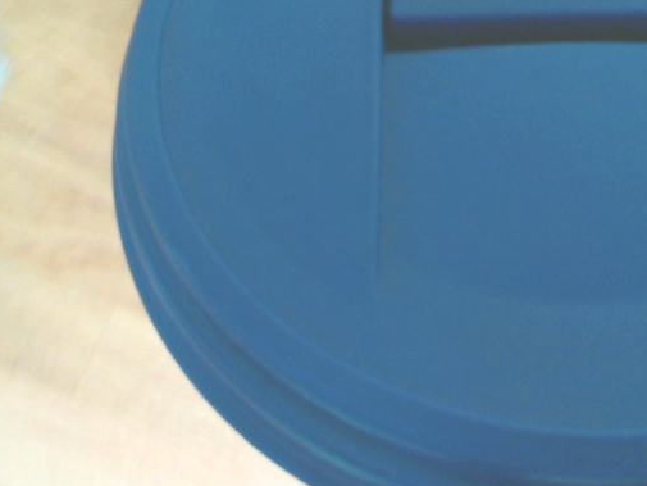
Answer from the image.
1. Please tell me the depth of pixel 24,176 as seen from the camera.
0.427 m.
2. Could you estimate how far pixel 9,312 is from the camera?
0.420 m.
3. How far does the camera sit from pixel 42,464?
0.422 m.
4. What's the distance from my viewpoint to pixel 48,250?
0.427 m.
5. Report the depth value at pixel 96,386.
0.427 m.
